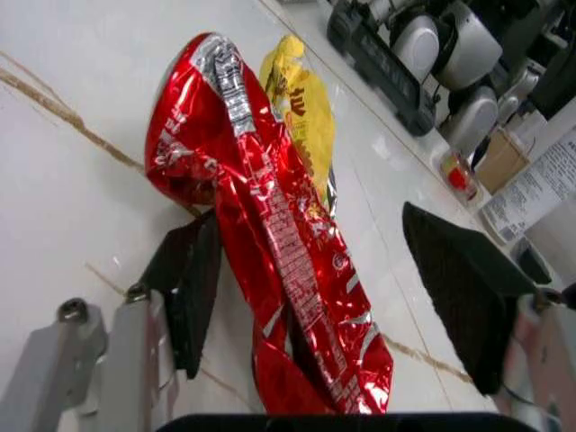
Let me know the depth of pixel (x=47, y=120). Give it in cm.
approximately 12.8 cm
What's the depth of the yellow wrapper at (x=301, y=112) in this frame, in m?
approximately 0.167 m
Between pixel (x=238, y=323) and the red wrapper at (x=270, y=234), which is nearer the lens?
the red wrapper at (x=270, y=234)
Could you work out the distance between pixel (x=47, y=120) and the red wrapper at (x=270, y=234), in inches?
approximately 4.3 in
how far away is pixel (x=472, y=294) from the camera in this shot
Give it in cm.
approximately 9.6 cm
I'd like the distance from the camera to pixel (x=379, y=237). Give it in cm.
approximately 24.6 cm
